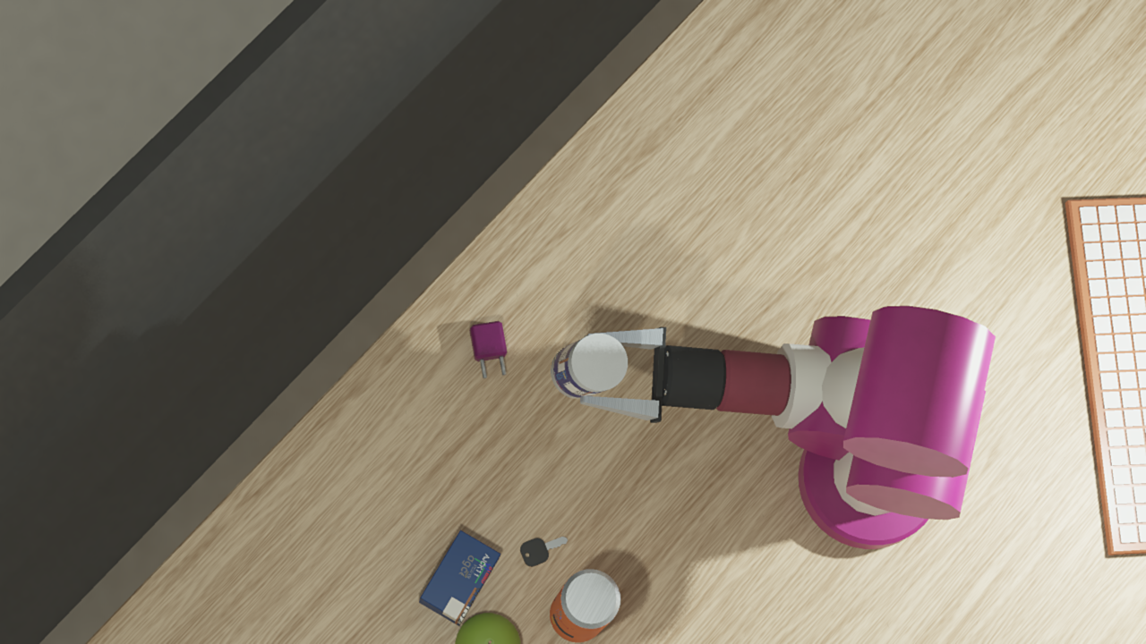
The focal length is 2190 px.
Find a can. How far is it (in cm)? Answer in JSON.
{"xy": [585, 605], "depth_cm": 194.4}
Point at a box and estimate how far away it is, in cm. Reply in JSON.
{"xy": [459, 578], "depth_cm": 203.6}
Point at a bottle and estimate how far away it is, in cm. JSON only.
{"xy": [589, 366], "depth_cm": 192.1}
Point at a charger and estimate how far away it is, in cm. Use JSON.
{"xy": [489, 344], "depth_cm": 211.1}
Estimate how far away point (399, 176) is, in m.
2.557
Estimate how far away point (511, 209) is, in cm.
216.6
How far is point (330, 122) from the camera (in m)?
2.126
